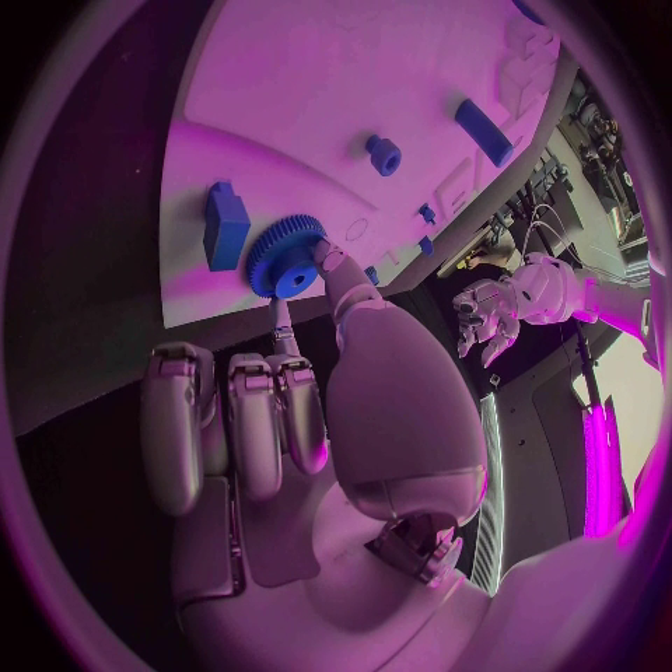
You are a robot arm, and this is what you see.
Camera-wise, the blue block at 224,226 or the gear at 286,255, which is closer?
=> The blue block
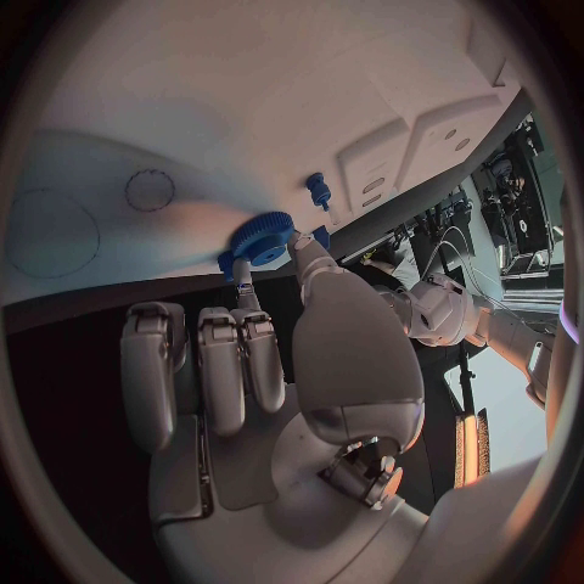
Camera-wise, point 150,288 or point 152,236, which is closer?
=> Point 152,236
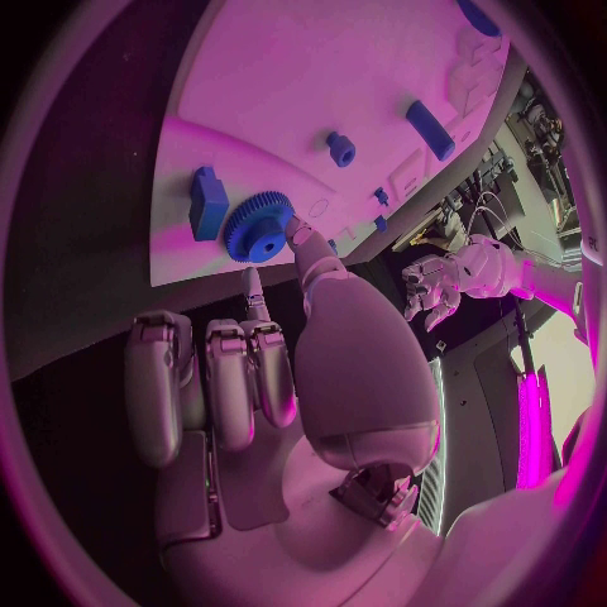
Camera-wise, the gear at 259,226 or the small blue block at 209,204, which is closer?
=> The small blue block
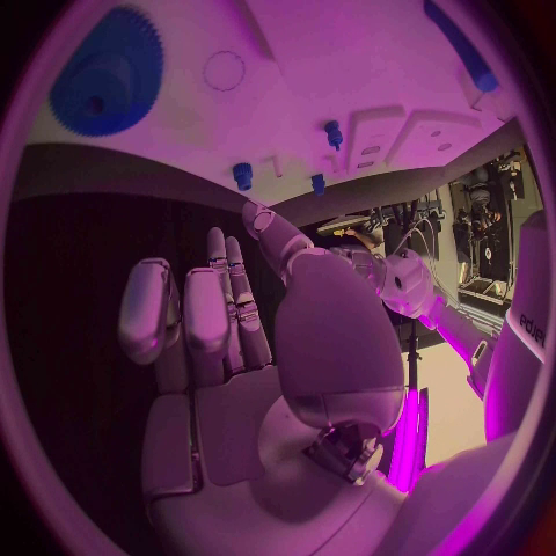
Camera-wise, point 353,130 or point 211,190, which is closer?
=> Point 353,130
